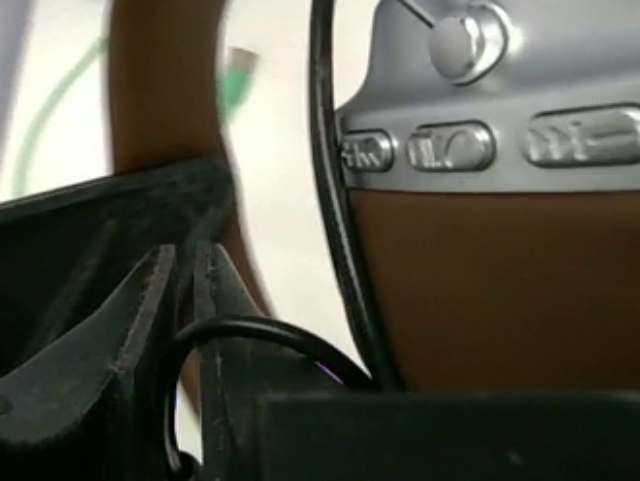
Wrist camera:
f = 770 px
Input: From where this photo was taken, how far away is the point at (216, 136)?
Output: About 20.6 centimetres from the camera.
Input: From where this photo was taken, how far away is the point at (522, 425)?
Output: About 3.5 centimetres from the camera.
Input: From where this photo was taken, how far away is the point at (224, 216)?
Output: About 20.5 centimetres from the camera.
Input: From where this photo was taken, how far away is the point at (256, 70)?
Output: About 40.5 centimetres from the camera.
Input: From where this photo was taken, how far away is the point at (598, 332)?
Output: About 8.6 centimetres from the camera.
